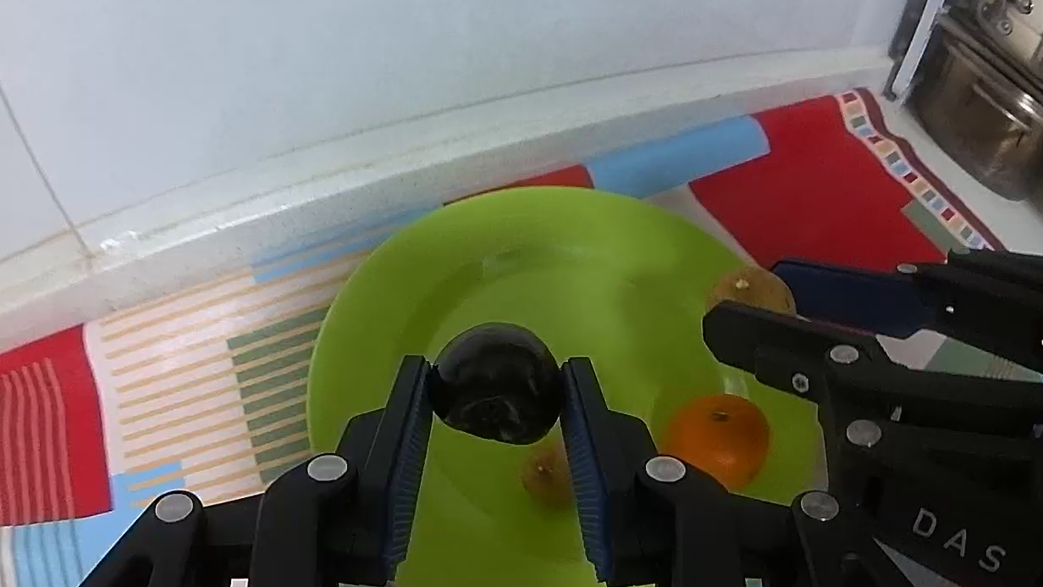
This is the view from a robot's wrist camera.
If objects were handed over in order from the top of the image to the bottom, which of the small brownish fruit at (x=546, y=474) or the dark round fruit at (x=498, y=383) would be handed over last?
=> The small brownish fruit
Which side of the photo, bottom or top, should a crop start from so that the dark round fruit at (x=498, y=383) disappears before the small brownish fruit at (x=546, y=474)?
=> Top
